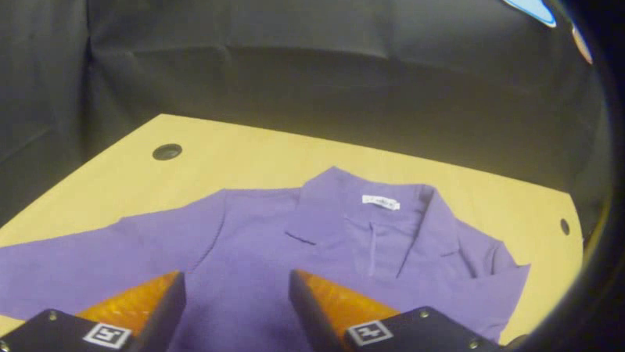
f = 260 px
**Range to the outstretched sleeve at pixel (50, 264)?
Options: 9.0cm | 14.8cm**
14.8cm

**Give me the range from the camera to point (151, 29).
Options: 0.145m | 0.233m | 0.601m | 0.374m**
0.374m

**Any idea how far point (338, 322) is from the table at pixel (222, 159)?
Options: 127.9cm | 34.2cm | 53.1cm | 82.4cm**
34.2cm

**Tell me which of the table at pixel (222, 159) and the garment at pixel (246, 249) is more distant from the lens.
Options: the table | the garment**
the table

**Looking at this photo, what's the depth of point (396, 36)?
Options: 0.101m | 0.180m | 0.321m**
0.321m

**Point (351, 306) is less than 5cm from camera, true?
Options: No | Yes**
No

